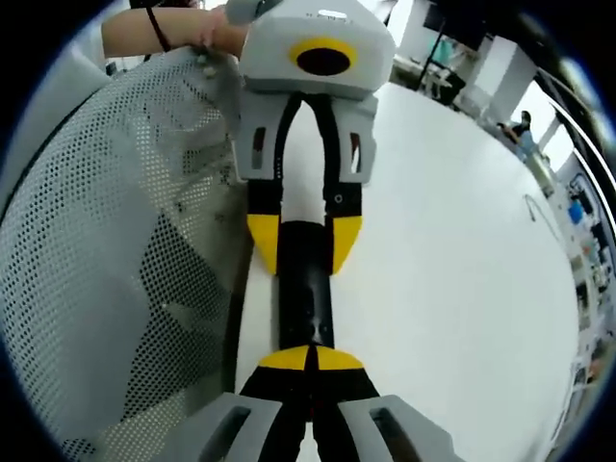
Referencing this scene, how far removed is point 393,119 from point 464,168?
16.3 cm

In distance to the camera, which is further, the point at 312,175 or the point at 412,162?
the point at 412,162

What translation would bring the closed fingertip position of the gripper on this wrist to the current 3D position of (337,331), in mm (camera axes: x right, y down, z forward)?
(10, 6, 13)

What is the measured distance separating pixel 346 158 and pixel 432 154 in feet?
0.865

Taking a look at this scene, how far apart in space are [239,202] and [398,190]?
17.4 centimetres

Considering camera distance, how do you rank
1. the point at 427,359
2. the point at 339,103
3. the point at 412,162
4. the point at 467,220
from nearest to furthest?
the point at 339,103 < the point at 427,359 < the point at 467,220 < the point at 412,162

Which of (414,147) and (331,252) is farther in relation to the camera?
(414,147)

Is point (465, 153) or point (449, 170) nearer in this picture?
point (449, 170)

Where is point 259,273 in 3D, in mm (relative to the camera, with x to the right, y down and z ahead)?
(-37, 19, 150)

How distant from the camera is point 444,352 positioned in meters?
0.138

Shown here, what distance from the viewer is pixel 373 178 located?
0.707ft

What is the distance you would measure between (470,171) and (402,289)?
0.310 metres

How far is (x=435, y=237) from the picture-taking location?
191 millimetres

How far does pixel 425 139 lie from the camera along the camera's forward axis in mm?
292

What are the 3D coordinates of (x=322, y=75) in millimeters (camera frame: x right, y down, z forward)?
(7, -82, 70)

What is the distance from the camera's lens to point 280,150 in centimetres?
11.5

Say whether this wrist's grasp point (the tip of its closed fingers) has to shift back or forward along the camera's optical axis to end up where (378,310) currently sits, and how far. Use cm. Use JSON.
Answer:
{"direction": "forward", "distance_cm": 2.3}

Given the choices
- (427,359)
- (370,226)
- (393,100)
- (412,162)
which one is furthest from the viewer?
(393,100)

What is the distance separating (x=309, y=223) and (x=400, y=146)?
0.219 m

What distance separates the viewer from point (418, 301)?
0.158 meters

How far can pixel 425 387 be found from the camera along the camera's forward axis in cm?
12.3

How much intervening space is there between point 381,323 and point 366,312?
16mm

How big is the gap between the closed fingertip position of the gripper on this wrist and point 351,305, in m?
0.034

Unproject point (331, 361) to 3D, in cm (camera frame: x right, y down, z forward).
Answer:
(1.0, 5.2, 8.4)

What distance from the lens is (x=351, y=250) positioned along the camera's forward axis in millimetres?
171

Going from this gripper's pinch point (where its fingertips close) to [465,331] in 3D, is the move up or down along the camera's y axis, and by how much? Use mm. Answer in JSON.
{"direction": "down", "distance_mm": 28}

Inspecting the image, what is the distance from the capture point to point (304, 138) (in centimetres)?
23.4
